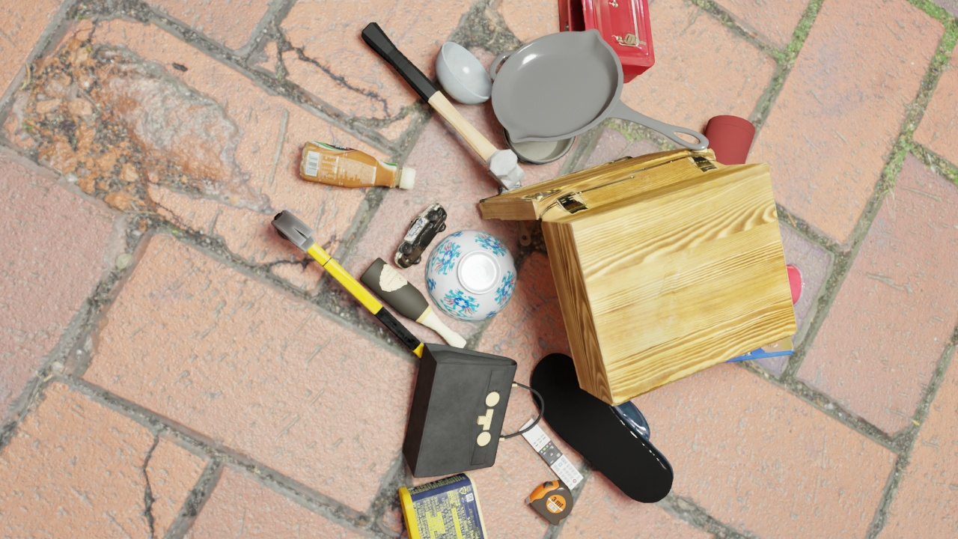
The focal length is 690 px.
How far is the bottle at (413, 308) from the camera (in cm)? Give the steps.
Opposite edges: (369, 266), (462, 348)
Physical span ~ 18.5 cm
Span in the image = sqrt((462 - 369)**2 + (348 - 266)**2) = 124 px
Distance from the camera = focal length * physical span / span in the image = 690 * 18.5 / 124 = 102.9 cm
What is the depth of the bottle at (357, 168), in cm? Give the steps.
Opposite edges: (301, 159), (414, 181)
Physical span ~ 17.1 cm
Span in the image = sqrt((414 - 301)**2 + (181 - 159)**2) = 115 px
Distance from the camera = focal length * physical span / span in the image = 690 * 17.1 / 115 = 102.6 cm
